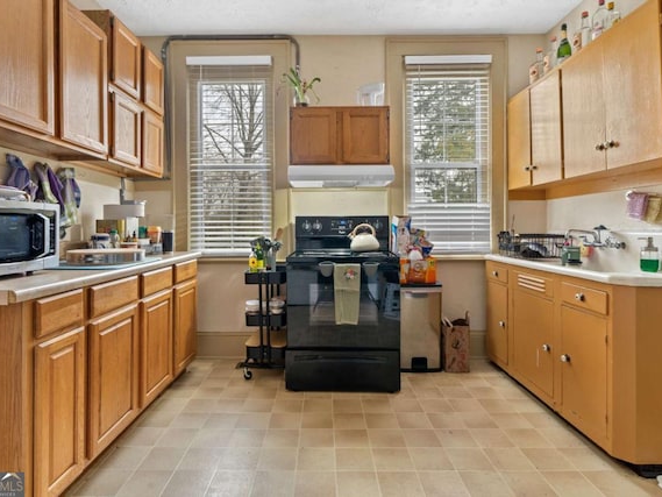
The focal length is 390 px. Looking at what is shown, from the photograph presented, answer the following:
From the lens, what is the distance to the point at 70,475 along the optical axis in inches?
59.4

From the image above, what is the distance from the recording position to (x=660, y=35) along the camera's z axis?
5.91 feet

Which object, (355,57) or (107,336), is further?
(355,57)

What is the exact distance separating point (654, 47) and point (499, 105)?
1518 millimetres

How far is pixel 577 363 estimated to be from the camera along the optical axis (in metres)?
2.04

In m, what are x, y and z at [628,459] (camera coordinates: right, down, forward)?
(1.31, 0.93, 1.75)

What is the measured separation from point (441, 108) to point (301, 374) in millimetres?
2424

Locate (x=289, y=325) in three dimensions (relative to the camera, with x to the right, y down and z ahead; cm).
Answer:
(-28, 52, 263)

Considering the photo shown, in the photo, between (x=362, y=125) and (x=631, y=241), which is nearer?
(x=631, y=241)

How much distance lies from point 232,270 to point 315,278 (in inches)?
40.5

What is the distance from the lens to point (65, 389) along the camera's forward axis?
1470mm

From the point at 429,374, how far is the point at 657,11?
2449 mm

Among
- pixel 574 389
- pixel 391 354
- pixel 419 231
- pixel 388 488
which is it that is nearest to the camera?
pixel 388 488

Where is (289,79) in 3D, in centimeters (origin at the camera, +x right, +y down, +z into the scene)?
(-35, -140, 324)

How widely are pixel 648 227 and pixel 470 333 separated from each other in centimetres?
151

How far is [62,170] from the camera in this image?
7.53 feet

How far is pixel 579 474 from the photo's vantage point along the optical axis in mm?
1748

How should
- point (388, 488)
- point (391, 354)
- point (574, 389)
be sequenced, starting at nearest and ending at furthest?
point (388, 488) → point (574, 389) → point (391, 354)

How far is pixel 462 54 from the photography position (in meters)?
3.29

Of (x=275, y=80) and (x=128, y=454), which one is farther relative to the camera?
(x=275, y=80)

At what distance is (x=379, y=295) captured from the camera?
260 centimetres

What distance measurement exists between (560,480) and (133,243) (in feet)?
8.70

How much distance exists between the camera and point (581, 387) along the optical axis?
79.1 inches
